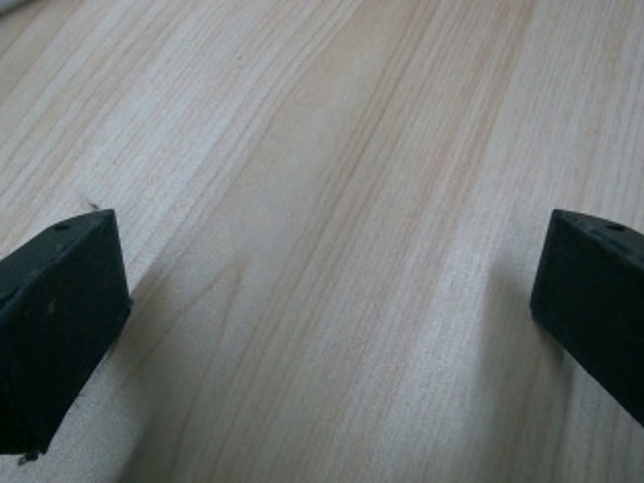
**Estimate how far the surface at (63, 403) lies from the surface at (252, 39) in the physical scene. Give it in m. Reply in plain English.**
The real-world distance between the surface at (252, 39) and the surface at (63, 403) is approximately 0.106 m.

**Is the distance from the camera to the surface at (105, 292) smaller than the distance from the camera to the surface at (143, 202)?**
Yes

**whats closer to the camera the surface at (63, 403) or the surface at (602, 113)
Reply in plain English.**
Of the two, the surface at (63, 403) and the surface at (602, 113), the one nearest the camera is the surface at (63, 403).

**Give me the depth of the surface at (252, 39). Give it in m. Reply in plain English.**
The z-distance from the camera to the surface at (252, 39) is 0.126 m.

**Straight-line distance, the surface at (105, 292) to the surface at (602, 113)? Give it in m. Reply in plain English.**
distance from the surface at (105, 292) to the surface at (602, 113) is roughly 0.131 m

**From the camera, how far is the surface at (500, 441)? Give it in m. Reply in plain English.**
The surface at (500, 441) has a depth from the camera of 0.089 m.

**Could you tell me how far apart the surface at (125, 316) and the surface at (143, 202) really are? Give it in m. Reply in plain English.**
The surface at (143, 202) lies at a distance from the surface at (125, 316) of about 0.029 m.

